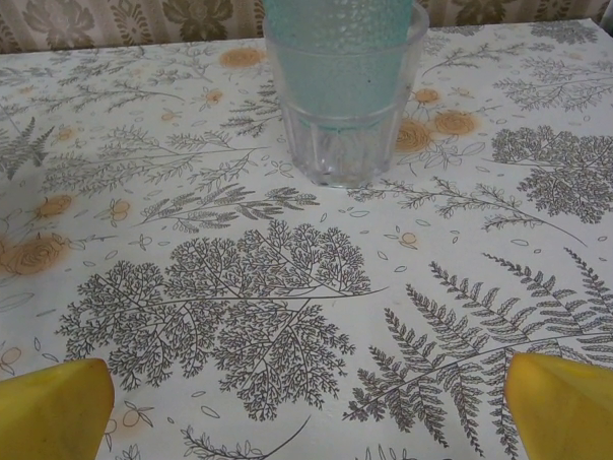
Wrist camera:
Pick the nearer of the point at (x=373, y=426) and the point at (x=60, y=376). -> point at (x=60, y=376)
Of the point at (x=213, y=4) and the point at (x=3, y=149), which lies nearer to the camera? -> point at (x=3, y=149)
How far apart, point to point, are the point at (x=186, y=66) and the point at (x=3, y=149)? I need it in centimeters. Number only. -> 16.2
How far into the scene is the point at (x=171, y=94), counting from the camera? I need it in centimeters. Number only. -> 33.0
Need the farther of the point at (x=186, y=66) and the point at (x=380, y=202) from the camera. -> point at (x=186, y=66)
Next, the distance between the point at (x=373, y=426) and the point at (x=60, y=376). I need it in centimeters. Number only. -> 12.0
